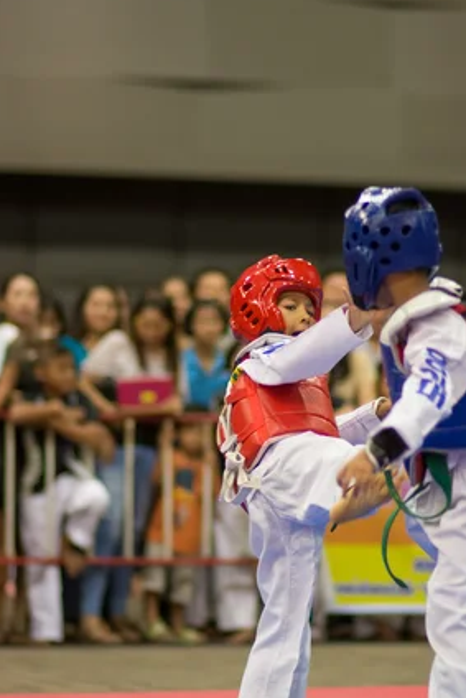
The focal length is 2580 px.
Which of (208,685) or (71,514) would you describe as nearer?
(208,685)

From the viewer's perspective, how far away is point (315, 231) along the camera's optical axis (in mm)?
23644

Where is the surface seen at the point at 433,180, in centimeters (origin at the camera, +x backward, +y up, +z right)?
(-2293, 150, 178)

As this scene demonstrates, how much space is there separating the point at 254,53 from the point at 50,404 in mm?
8697

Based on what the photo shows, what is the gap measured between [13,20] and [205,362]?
7.15 m

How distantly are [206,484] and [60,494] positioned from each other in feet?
3.15

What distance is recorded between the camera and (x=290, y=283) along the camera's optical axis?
7664 millimetres

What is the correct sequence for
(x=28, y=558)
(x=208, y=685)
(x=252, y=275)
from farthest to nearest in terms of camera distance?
(x=28, y=558), (x=208, y=685), (x=252, y=275)

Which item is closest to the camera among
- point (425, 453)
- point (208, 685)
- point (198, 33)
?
point (425, 453)

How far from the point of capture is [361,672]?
39.8 feet

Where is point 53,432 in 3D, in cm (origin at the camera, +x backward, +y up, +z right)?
(-1403, -45, -97)

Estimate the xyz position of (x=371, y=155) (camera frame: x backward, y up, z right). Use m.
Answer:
(-22.60, 1.69, 1.21)

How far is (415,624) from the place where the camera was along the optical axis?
15374 millimetres

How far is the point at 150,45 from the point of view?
2171cm

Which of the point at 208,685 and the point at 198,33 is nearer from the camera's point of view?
the point at 208,685

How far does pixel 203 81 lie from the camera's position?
72.0 ft

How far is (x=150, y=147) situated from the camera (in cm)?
2187

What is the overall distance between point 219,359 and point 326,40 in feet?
26.3

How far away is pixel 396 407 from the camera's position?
5.87 meters

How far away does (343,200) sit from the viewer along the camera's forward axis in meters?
23.3

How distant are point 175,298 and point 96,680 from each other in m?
5.58

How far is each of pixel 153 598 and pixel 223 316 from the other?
5.37 feet

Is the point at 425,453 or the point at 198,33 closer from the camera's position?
the point at 425,453
